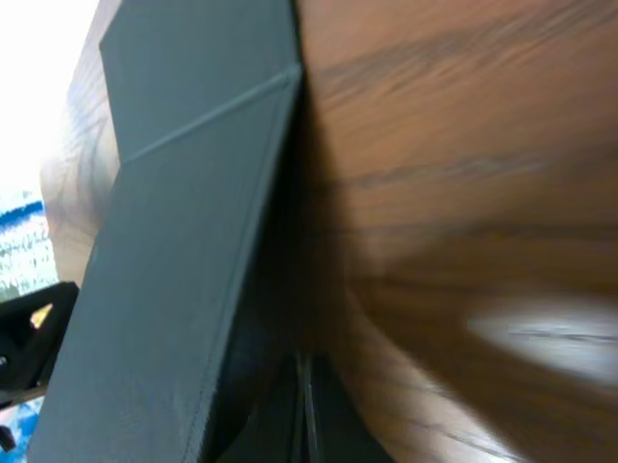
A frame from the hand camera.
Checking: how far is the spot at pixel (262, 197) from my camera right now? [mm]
104
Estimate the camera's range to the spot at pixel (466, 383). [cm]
8.4
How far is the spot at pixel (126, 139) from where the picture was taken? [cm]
24.4
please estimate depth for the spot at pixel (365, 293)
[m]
0.103
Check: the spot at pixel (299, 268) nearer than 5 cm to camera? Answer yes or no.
No
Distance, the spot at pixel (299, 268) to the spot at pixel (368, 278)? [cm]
2.8
